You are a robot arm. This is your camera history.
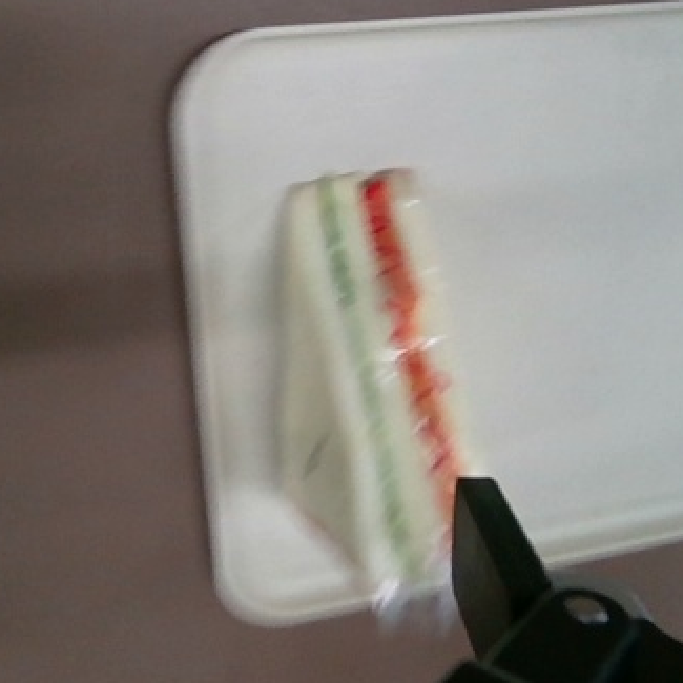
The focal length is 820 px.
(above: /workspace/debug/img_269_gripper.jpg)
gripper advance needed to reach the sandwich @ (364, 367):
6.1 in
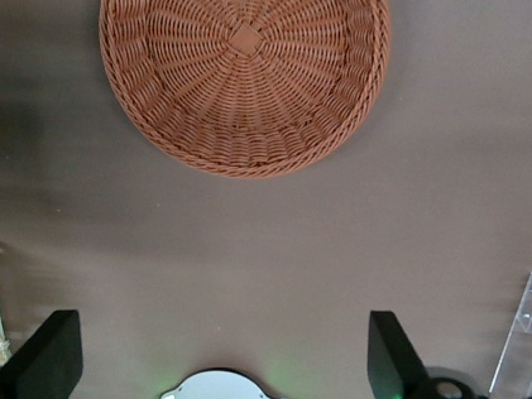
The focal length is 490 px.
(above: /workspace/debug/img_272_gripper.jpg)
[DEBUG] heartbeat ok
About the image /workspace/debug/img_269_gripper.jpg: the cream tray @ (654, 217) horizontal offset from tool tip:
right 7.0 in
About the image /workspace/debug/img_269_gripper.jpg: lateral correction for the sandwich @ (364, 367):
right
